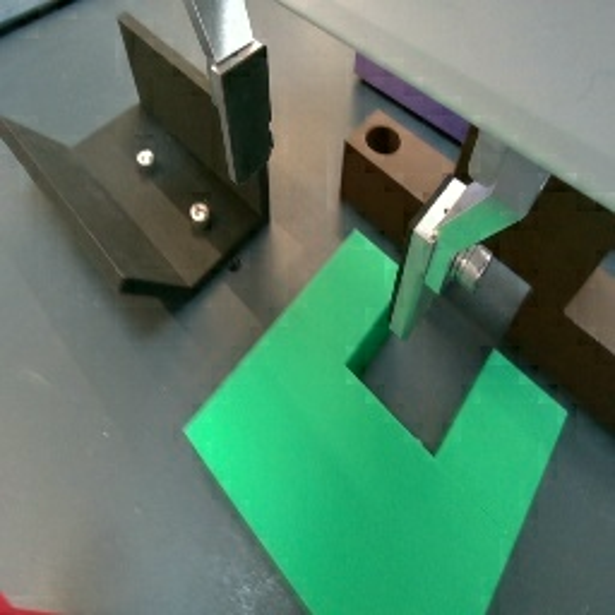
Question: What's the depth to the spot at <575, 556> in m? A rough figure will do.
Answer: roughly 0.14 m

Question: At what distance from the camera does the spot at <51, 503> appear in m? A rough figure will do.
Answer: roughly 0.15 m

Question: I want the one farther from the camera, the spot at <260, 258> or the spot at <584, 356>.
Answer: the spot at <260, 258>

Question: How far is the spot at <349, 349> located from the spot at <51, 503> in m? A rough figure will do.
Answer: roughly 0.13 m

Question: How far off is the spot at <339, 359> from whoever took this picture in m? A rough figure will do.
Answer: roughly 0.15 m

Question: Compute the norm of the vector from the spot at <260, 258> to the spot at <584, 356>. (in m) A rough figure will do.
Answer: roughly 0.15 m

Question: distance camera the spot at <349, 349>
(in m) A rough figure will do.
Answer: roughly 0.15 m

